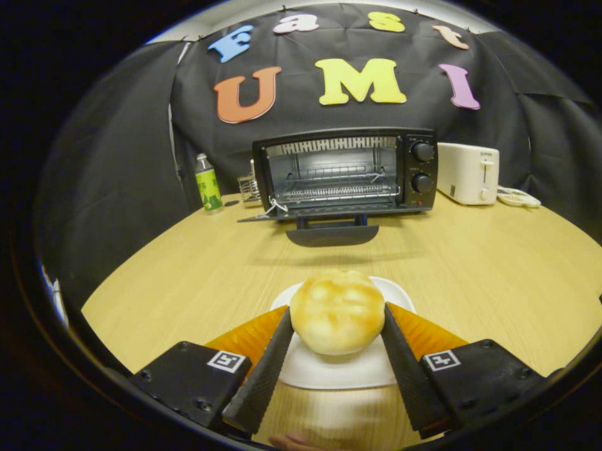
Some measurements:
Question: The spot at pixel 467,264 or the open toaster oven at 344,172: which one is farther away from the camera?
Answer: the open toaster oven at 344,172

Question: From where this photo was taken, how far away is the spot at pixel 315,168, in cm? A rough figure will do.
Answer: about 54 cm

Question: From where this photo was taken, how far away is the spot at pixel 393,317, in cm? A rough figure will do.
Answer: about 11 cm

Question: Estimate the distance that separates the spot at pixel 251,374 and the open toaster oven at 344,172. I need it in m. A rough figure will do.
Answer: about 0.54 m

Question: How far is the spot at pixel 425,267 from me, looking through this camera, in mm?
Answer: about 220 mm

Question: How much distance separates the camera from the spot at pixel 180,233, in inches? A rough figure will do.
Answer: about 20 in

